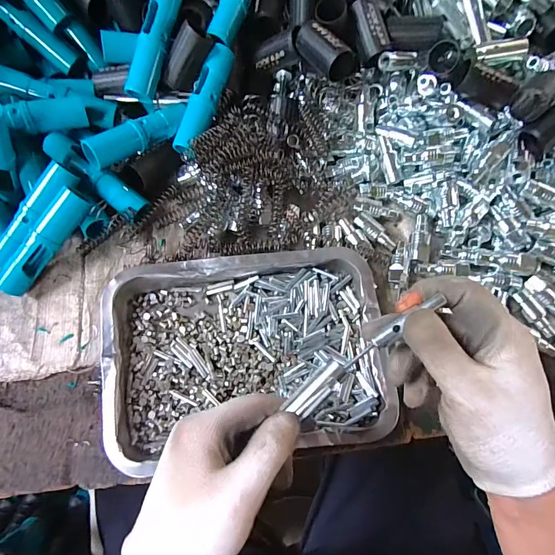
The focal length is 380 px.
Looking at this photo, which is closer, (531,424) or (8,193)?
(531,424)

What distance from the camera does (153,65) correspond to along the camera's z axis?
16.47 inches

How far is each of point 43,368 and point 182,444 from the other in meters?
0.224

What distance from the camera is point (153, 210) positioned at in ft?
1.374

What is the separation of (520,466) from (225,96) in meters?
0.434

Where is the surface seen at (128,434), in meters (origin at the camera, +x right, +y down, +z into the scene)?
(-0.132, 0.140, 0.325)

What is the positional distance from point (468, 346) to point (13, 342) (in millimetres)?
402

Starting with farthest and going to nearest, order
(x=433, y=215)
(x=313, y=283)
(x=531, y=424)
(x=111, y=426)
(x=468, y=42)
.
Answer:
(x=468, y=42) > (x=433, y=215) > (x=313, y=283) > (x=111, y=426) > (x=531, y=424)

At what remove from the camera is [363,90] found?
43.9cm

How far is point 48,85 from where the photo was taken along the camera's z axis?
0.423 meters

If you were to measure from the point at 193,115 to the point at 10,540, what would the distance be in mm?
554

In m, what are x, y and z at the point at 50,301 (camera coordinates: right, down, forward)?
(-0.236, 0.026, 0.388)

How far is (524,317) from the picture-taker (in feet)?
1.252

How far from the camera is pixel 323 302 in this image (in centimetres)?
37.7

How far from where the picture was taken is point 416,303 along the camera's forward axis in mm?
232

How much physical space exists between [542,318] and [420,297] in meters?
0.228

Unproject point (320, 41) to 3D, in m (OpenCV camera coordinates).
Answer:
(0.044, -0.242, 0.407)

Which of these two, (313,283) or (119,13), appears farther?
(119,13)

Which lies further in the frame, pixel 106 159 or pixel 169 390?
pixel 106 159

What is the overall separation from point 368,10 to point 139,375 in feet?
1.490

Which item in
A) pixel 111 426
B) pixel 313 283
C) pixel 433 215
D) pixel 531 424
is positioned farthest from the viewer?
pixel 433 215

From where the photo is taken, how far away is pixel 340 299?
0.384m

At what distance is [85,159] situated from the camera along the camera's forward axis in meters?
0.404
